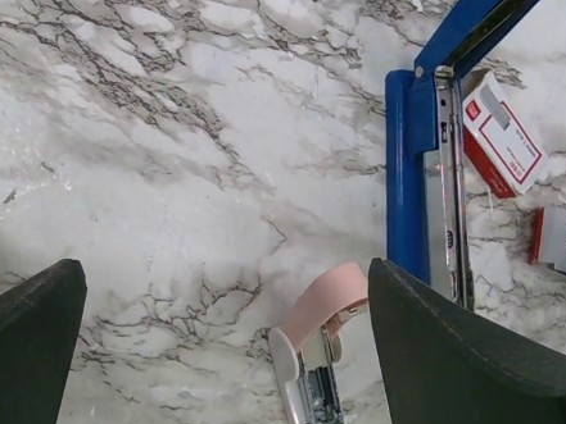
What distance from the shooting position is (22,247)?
0.225m

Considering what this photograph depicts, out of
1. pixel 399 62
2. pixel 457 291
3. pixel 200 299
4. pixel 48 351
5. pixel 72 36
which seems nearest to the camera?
pixel 48 351

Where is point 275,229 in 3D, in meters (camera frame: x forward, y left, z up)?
(0.276, 0.004, -0.009)

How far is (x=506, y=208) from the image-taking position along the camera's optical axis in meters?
0.346

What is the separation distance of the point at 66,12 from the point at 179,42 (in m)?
0.051

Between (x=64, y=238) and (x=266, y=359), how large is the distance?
112mm

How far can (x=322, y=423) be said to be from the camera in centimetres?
26.4

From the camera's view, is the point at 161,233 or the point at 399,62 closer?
the point at 161,233

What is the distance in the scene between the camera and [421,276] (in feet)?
0.966

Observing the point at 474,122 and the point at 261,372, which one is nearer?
the point at 261,372

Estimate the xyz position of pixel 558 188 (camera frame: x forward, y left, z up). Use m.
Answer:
(0.367, -0.177, 0.015)

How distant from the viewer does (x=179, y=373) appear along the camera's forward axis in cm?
25.3

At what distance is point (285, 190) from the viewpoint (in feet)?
0.916

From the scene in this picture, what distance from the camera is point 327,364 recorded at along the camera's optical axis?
0.870ft

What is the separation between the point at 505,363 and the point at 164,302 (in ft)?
0.626

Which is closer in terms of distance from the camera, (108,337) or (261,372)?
(108,337)

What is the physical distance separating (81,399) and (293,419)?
100 mm

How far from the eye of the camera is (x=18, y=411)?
0.103 meters

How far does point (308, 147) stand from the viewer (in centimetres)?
28.6

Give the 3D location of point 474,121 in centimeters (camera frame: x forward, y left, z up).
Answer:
(31.6, -10.7, 5.1)

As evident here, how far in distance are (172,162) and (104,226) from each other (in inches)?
1.67

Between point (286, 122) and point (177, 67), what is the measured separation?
6.1cm

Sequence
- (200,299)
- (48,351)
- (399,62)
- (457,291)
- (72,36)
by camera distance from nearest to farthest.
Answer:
1. (48,351)
2. (72,36)
3. (200,299)
4. (457,291)
5. (399,62)
